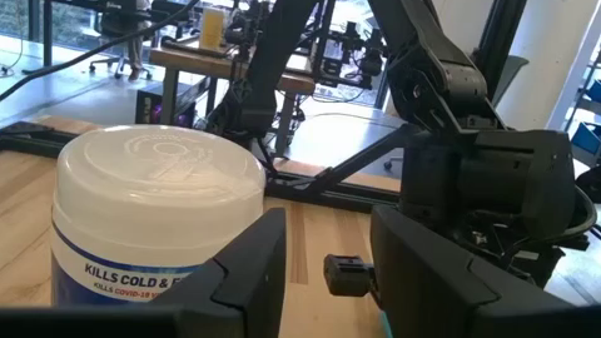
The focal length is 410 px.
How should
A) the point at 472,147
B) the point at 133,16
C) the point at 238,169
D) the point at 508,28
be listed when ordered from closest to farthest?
the point at 238,169 → the point at 472,147 → the point at 508,28 → the point at 133,16

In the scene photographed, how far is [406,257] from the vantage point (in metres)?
0.08

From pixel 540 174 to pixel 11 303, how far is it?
0.45 metres

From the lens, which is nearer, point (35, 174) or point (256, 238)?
point (256, 238)

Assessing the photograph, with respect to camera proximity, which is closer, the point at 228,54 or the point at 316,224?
the point at 316,224

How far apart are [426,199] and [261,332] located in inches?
11.56

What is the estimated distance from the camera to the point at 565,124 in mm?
3841

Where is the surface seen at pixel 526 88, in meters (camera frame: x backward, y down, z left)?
(-3.856, -0.775, -2.165)

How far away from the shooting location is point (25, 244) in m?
0.44

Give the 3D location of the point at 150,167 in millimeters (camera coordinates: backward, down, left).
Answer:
(-190, -1, 71)

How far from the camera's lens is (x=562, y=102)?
373.6cm

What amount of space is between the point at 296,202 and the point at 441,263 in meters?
0.61

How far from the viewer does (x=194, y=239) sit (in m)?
0.18

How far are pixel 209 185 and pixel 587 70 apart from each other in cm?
455.3

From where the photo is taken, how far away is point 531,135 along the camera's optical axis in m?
0.29

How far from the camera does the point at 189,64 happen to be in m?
1.75

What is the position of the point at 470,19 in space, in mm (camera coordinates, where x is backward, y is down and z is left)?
(-3813, -1431, -1620)

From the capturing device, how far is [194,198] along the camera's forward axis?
7.11 inches

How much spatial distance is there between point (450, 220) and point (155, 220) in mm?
247

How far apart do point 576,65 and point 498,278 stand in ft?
14.51

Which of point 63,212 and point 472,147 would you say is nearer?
point 63,212

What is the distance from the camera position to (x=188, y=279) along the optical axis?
0.07 metres

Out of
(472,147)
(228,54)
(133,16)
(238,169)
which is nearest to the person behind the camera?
(238,169)
